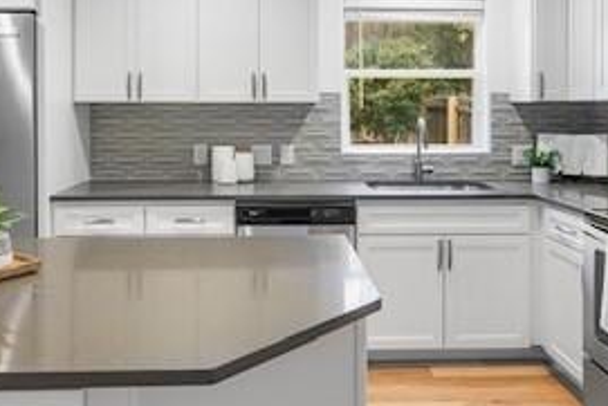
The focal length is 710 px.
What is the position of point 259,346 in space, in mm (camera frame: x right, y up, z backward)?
(-82, -254, -1346)

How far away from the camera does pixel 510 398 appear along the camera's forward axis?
137 inches

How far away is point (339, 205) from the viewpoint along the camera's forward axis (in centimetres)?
368

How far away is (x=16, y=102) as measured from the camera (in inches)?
132

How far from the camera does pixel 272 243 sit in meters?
2.27

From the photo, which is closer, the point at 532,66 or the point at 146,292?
the point at 146,292

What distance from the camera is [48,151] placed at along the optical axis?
350cm

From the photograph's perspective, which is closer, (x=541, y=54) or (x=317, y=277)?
(x=317, y=277)

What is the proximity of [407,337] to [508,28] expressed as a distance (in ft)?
6.37

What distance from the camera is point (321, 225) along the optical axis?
12.0ft

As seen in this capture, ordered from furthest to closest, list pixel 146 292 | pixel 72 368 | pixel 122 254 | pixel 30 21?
pixel 30 21 > pixel 122 254 > pixel 146 292 > pixel 72 368

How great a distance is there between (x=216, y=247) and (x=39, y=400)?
98 centimetres

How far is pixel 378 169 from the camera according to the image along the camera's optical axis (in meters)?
4.36

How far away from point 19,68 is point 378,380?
232 centimetres

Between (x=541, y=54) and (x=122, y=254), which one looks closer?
(x=122, y=254)

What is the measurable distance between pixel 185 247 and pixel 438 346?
6.55 feet

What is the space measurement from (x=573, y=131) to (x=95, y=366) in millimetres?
3769

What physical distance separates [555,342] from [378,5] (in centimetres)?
213

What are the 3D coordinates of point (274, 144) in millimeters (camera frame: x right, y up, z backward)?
(-178, 367, -4323)

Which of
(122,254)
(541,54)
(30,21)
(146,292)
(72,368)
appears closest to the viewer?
(72,368)

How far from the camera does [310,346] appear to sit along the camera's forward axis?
5.67ft

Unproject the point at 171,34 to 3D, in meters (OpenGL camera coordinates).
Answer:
(-0.74, 0.94, -3.87)

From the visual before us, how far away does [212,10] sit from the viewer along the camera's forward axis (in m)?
3.85
